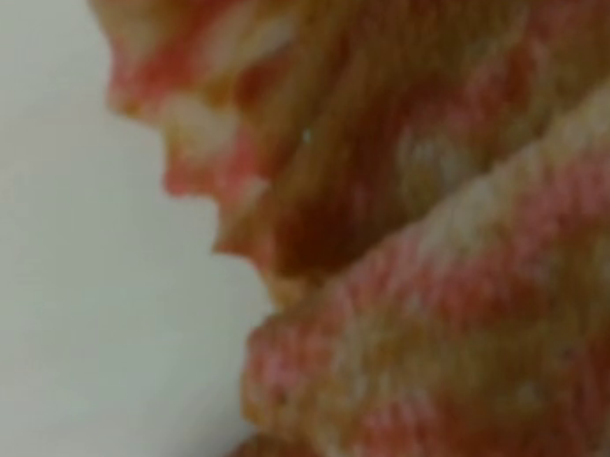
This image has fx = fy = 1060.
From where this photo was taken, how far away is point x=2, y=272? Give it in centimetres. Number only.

19.0

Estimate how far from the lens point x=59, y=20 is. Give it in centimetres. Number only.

18.4

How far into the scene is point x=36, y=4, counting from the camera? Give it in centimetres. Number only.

18.5

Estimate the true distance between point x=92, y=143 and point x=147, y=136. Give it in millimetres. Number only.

10

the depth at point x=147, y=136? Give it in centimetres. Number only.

18.3

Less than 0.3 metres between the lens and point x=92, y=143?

Yes

